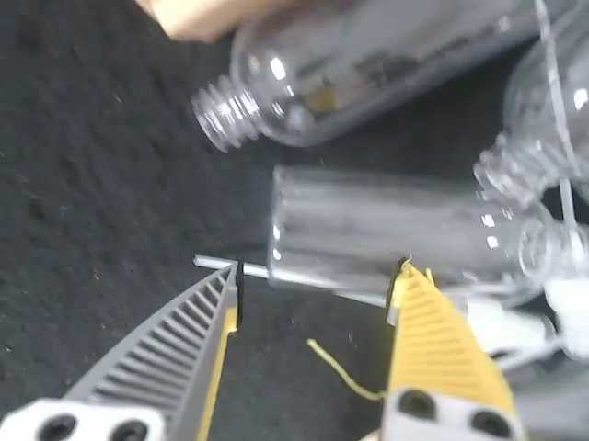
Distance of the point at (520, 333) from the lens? 0.173 m or so.
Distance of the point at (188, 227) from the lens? 0.175 m or so.
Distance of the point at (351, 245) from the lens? 0.142 m or so.
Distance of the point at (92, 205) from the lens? 0.174 m or so.
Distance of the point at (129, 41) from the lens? 0.153 m or so.
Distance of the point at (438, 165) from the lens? 0.162 m or so.
